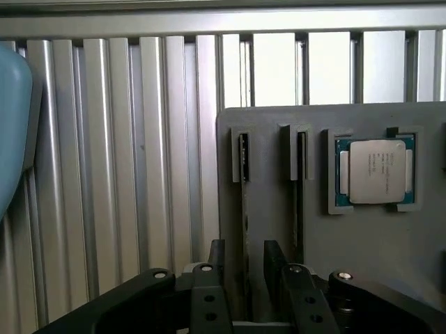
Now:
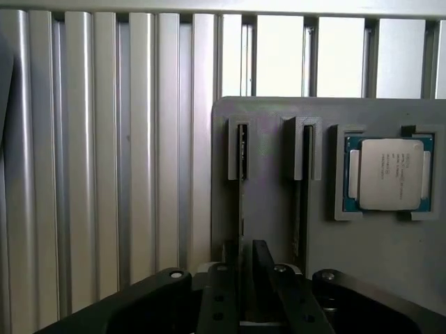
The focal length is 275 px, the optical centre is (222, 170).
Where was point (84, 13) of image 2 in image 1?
[100, 40]
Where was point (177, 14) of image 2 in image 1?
[181, 37]
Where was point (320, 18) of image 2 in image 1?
[310, 33]
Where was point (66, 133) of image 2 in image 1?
[88, 146]
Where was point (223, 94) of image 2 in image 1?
[225, 106]
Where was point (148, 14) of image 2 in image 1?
[156, 38]
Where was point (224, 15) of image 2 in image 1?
[224, 35]
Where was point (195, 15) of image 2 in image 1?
[198, 37]
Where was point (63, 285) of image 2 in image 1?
[90, 280]
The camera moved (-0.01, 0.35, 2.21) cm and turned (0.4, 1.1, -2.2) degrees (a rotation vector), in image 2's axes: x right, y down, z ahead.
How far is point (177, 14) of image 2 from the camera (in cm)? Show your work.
Match in image 1: (181, 37)
Lens distortion: small
Corrected for the turn = (181, 37) rotated by (-0.4, -1.1, 2.2) degrees = (181, 37)
Parallax in y = 37 - 14 = 23 px
Pixels from centre = 37 - 170 = -133 px
Depth = (focal length × move down - pixels from centre × move ahead) / parallax = (275 × 0.35 - (-133) × 2.21) / 23 = (96.25 - (-293.93)) / 23 = 390.18 / 23 = 17.0 cm
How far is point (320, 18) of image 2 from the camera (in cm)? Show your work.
Match in image 1: (310, 33)
Lens distortion: small
Corrected for the turn = (310, 33) rotated by (-0.4, -1.1, 2.2) degrees = (309, 40)
Parallax in y = 40 - 18 = 22 px
Pixels from centre = 40 - 170 = -130 px
Depth = (focal length × move down - pixels from centre × move ahead) / parallax = (275 × 0.35 - (-130) × 2.21) / 22 = (96.25 - (-287.3)) / 22 = 383.55 / 22 = 17.4 cm
